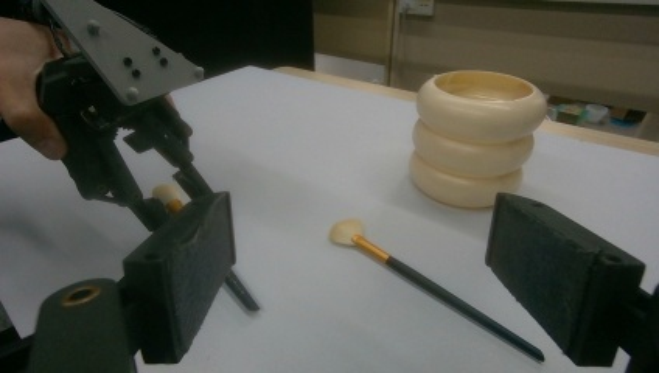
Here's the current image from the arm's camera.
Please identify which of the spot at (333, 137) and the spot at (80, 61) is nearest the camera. the spot at (80, 61)
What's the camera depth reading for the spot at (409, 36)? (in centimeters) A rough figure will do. 172 cm
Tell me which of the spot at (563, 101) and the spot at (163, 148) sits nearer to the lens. the spot at (163, 148)
